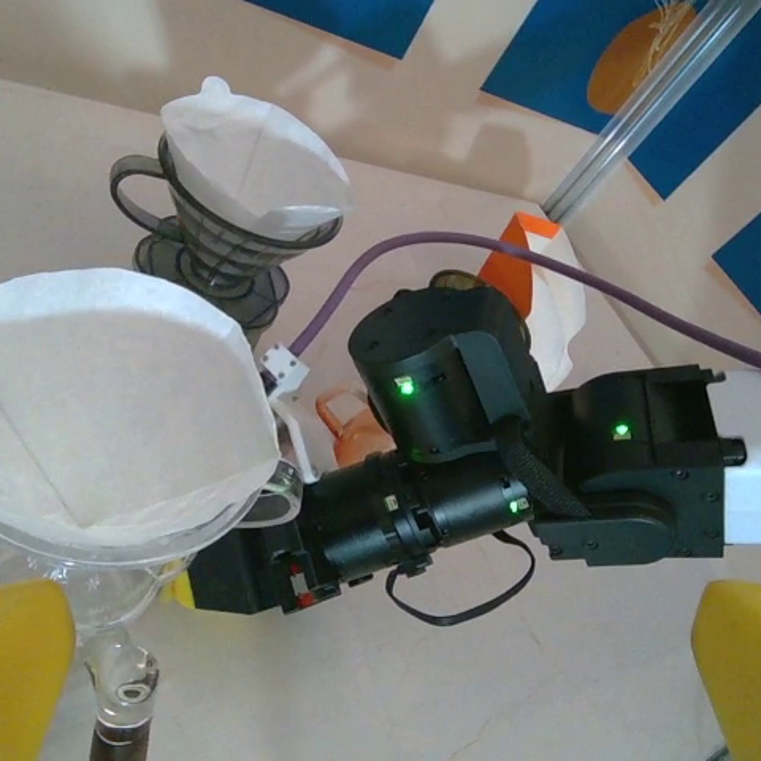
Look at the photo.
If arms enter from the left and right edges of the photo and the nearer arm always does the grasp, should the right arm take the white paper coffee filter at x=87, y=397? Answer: no
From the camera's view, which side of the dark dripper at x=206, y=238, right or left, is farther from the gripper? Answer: left
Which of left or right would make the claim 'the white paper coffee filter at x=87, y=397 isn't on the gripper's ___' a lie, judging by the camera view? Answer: left
